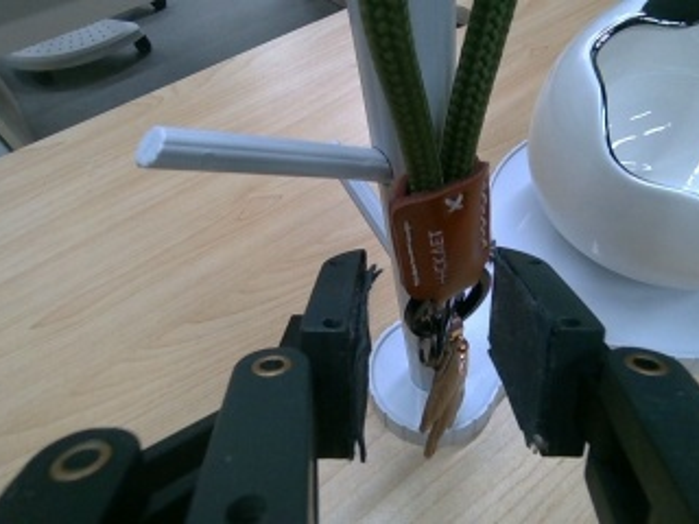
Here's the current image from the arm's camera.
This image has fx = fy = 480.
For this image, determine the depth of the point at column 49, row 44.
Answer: The range from the camera to the point at column 49, row 44 is 193.7 cm.
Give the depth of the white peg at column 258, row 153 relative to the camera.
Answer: The depth of the white peg at column 258, row 153 is 8.4 cm.
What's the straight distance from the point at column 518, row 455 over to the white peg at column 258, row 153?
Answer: A straight line from the point at column 518, row 455 to the white peg at column 258, row 153 would be 16.8 cm long.
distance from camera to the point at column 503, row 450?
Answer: Seen from the camera, the point at column 503, row 450 lies at a depth of 19.2 cm.
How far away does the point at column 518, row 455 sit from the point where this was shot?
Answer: The point at column 518, row 455 lies at roughly 19.0 cm from the camera.
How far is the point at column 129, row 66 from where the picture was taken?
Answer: The point at column 129, row 66 lies at roughly 200.7 cm from the camera.
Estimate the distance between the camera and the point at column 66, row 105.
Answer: The camera's distance to the point at column 66, row 105 comes out to 188.4 cm.
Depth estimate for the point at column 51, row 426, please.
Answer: Measured from the camera, the point at column 51, row 426 is 23.0 cm away.
